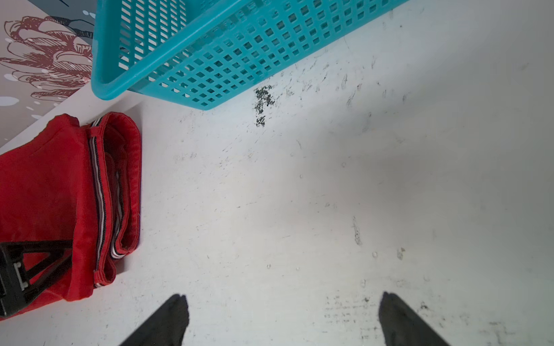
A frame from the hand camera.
The offset in depth of the spot at 260,57 relative to the spot at 518,220 is 7.6 centimeters.
The offset in depth of the spot at 398,76 relative to the spot at 421,324 is 12.1 centimeters.
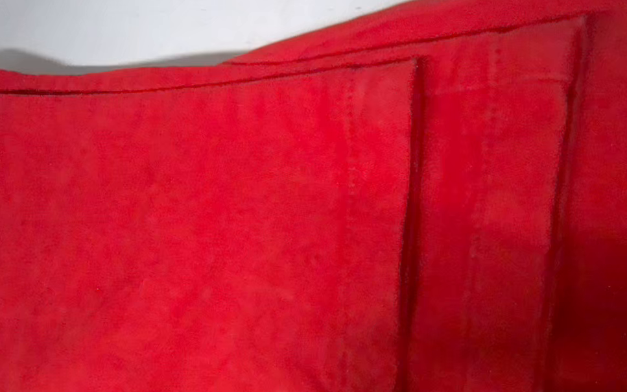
The offset in depth of the spot at 78,285 relative to the spot at 499,101 is 6.6 centimeters.
The offset in depth of the spot at 300,67 relative to the spot at 461,268 is 4.0 centimeters.
